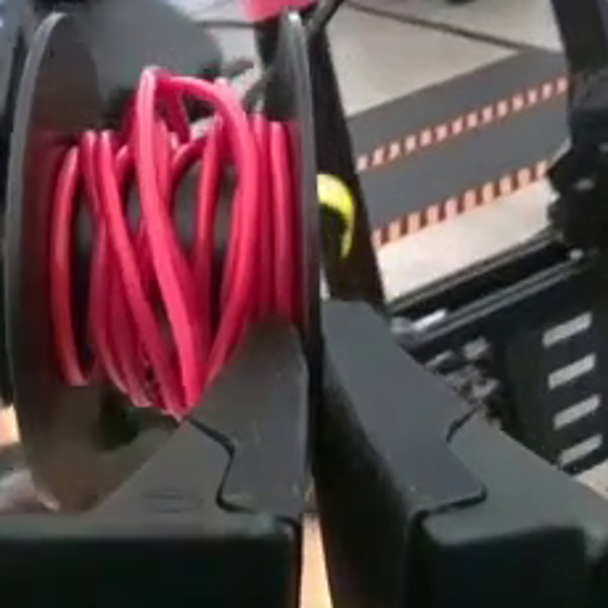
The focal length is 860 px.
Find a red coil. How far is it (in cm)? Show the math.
Pixel: (162, 339)
Edges: (51, 241), (297, 241)
Span in pixels = 297 - 51 = 246 px
True span ≈ 3.5 cm
Depth = focal length * true span / span in pixels = 860 * 3.5 / 246 = 12.2 cm
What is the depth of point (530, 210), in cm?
233.5
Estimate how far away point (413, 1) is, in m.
4.670
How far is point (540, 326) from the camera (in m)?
0.722
